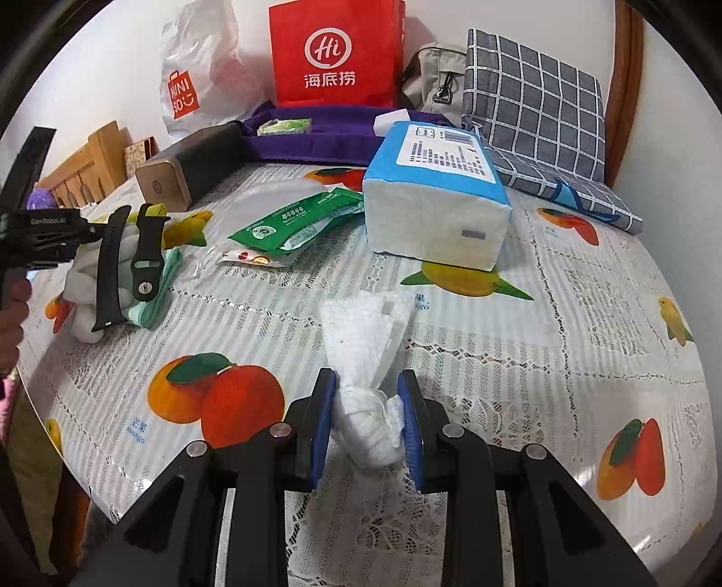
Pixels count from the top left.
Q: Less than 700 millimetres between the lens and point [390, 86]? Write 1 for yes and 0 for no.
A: 1
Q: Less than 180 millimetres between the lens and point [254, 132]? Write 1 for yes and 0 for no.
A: 0
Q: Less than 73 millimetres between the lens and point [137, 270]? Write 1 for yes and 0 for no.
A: 0
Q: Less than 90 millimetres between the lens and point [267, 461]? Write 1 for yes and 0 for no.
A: 1
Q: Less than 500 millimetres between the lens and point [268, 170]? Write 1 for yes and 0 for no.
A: 1
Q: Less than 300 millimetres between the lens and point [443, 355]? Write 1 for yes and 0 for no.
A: 1
